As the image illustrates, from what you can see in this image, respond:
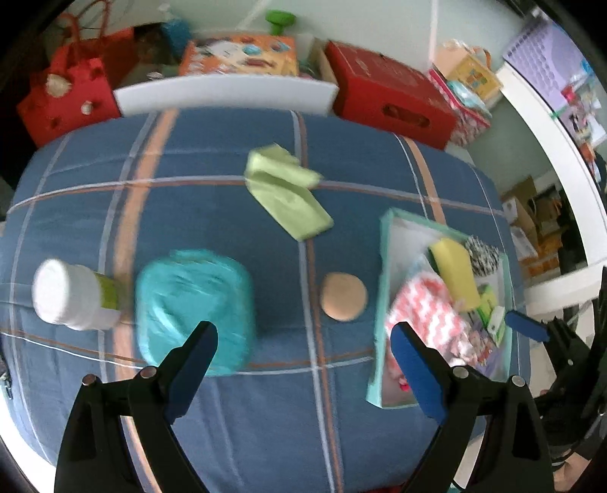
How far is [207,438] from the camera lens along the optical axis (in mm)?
172

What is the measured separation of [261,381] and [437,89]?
0.814 metres

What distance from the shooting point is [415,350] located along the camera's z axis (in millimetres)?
85

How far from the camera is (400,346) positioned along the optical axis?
0.099 metres

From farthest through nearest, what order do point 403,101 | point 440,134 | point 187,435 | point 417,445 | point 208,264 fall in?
point 440,134 > point 403,101 > point 417,445 > point 187,435 > point 208,264

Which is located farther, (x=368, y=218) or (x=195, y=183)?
(x=368, y=218)

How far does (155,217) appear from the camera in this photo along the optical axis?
22.3 centimetres

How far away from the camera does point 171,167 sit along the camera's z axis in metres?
0.245

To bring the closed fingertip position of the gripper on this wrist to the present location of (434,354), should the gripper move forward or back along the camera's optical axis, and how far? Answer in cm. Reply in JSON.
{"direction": "back", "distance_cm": 5.0}

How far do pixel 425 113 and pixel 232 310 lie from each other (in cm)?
58.5

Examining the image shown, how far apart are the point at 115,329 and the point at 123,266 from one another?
0.228 ft

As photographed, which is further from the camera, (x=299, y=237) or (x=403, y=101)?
(x=403, y=101)

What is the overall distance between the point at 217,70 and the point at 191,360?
467 millimetres

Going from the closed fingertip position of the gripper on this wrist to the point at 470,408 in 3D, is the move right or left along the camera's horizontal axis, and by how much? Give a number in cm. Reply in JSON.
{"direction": "right", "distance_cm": 5.5}

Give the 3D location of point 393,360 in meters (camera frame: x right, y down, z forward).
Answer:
(0.103, 0.112, 0.232)

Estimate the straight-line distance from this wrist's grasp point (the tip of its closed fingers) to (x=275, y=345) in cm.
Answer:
10.5

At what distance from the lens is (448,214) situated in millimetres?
336

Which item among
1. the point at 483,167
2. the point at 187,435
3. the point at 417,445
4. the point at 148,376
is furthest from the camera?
the point at 483,167

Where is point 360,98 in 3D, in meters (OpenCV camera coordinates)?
(0.120, -0.336, 0.384)

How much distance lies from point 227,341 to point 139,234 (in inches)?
6.89

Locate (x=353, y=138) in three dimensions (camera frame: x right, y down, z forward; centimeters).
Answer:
(8.3, -19.9, 33.6)

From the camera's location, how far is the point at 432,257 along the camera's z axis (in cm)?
29.3

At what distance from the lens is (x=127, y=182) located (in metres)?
0.223

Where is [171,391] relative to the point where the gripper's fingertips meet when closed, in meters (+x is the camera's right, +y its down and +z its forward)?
(-0.044, 0.010, -0.070)

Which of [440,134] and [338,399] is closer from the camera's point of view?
[338,399]

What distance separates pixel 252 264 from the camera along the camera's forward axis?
0.237 meters

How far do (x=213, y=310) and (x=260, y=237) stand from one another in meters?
0.123
